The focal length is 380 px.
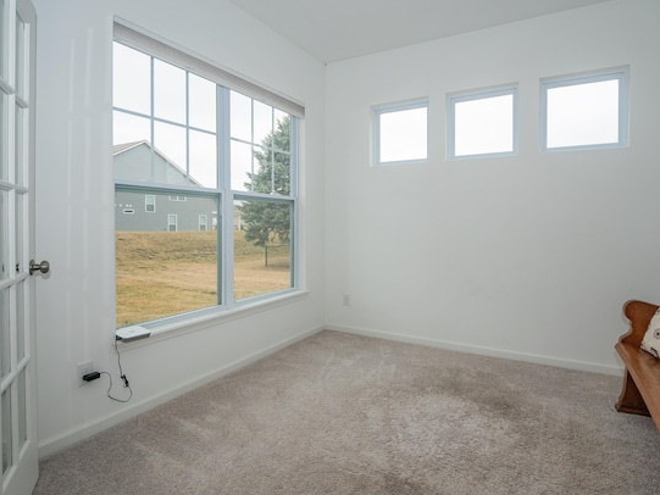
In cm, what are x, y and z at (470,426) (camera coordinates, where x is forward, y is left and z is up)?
(221, -82, -103)

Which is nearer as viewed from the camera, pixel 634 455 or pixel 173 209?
pixel 634 455

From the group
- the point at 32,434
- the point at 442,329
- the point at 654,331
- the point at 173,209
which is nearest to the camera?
the point at 32,434

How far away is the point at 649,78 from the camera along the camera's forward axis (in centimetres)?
275

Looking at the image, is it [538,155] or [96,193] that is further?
[538,155]

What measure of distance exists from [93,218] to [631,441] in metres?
3.15

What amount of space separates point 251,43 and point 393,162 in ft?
5.49

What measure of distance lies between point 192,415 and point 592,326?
303 cm

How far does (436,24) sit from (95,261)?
319 centimetres

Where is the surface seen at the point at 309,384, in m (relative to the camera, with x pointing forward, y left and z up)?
(2.81, 0.15, -0.99)

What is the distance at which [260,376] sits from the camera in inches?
117

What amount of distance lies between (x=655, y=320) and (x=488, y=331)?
1374mm

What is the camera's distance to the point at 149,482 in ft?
5.78

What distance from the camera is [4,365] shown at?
1452mm

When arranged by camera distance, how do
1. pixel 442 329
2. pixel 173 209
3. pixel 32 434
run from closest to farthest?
1. pixel 32 434
2. pixel 173 209
3. pixel 442 329

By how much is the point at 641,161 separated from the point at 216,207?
3.25 metres

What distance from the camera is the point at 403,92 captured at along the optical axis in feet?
12.2

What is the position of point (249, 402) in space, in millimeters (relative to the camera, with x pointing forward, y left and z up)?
(2519, 517, -1005)

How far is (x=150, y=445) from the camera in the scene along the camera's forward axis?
2.06 metres

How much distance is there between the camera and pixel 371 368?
3107mm

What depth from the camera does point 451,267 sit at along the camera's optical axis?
354cm

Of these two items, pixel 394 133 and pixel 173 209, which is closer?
pixel 173 209

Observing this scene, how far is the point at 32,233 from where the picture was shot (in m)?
1.68
